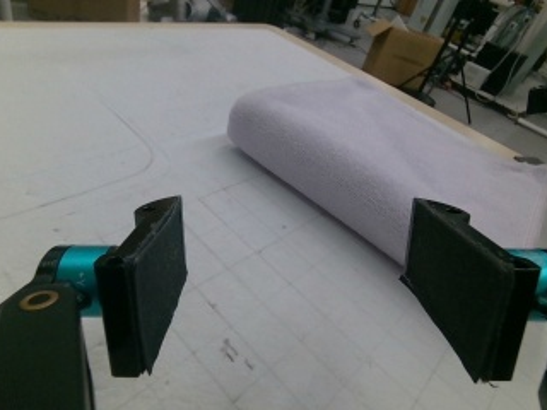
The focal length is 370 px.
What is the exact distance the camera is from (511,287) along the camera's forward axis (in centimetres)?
6.6

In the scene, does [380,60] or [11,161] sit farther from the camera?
[380,60]

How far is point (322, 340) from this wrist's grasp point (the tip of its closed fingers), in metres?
0.072

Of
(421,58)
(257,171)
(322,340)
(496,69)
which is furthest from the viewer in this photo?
(496,69)

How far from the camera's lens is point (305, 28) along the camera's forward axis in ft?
10.850

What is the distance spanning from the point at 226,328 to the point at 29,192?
120mm

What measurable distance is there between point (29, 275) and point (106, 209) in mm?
49

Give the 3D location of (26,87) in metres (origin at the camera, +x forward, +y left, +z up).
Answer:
(0.249, 0.171, 0.081)

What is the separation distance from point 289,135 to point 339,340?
0.394 feet

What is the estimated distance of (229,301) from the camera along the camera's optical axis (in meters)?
0.164

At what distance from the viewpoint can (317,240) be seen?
0.212 meters

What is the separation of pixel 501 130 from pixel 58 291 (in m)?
2.954

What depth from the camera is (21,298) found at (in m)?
0.062

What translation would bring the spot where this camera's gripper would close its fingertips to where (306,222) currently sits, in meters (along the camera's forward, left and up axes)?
(0.108, -0.014, -0.003)

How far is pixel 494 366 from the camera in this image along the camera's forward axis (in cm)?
7.0

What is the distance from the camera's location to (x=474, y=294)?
0.242ft

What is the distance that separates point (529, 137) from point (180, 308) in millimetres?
3044

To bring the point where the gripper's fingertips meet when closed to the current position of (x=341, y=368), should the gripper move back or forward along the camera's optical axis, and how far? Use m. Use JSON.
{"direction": "forward", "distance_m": 0.041}

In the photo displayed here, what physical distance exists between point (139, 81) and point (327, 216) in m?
0.194

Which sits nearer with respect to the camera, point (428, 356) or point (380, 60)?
point (428, 356)

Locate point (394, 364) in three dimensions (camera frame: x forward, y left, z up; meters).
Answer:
(0.163, -0.052, -0.070)

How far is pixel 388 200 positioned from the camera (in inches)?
7.87

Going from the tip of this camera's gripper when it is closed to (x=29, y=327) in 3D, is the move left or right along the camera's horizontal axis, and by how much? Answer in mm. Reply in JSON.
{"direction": "left", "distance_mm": 43}

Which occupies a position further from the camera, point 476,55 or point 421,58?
point 476,55

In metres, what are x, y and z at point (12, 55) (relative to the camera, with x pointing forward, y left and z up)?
(0.279, 0.203, 0.116)

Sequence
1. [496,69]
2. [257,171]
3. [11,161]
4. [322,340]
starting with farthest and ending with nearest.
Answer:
1. [496,69]
2. [257,171]
3. [11,161]
4. [322,340]

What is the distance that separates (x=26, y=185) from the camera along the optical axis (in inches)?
7.16
